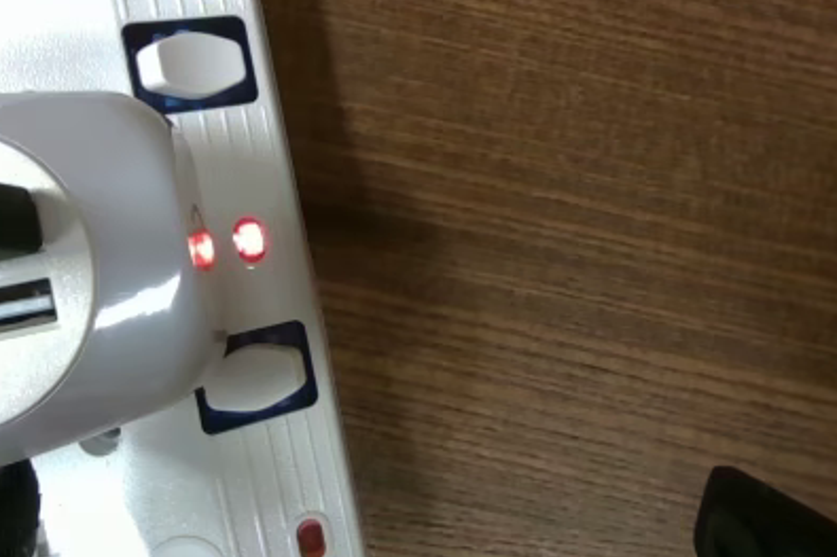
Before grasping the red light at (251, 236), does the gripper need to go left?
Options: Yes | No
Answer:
Yes
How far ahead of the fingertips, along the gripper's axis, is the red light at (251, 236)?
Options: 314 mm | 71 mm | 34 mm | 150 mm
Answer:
34 mm
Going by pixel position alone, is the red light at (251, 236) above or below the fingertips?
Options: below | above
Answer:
above
